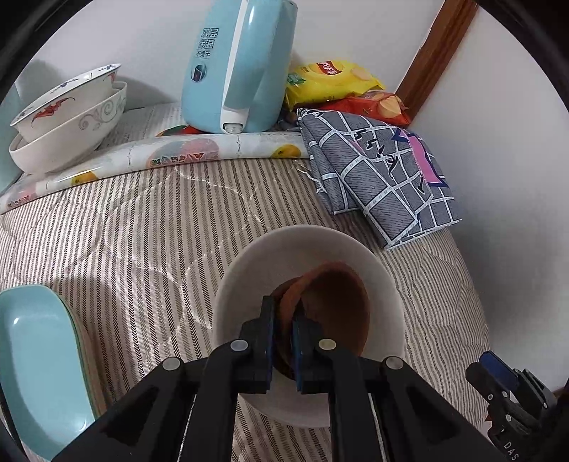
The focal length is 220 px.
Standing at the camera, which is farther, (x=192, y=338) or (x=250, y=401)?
(x=192, y=338)

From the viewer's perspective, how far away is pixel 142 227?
17.0cm

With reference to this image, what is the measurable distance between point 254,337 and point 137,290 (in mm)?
120

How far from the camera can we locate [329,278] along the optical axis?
12.4 cm

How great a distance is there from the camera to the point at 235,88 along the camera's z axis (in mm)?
163

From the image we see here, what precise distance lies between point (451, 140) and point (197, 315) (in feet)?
1.91

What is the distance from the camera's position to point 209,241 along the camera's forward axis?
184 millimetres

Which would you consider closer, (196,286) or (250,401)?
(250,401)

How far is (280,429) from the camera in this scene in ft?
0.40

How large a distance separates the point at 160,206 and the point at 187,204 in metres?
0.03

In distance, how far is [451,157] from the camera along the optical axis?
0.36 metres

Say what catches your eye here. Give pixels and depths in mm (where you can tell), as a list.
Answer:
- shallow teal dish (32, 359)
- brown bowl (338, 309): 132 mm
- white bowl (309, 249): 147 mm
- striped quilt (142, 220): 174 mm
- grey checked cloth (384, 178)
- pale blue kettle (235, 68): 139 mm

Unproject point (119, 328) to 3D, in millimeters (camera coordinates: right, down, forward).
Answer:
(-124, 62, 126)

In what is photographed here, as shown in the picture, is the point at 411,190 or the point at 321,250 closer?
the point at 321,250

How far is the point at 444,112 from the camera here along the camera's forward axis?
0.34 meters

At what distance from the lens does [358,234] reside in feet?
0.77

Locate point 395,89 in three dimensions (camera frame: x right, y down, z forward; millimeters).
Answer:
(297, -408, 396)

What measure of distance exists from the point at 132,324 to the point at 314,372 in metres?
0.14
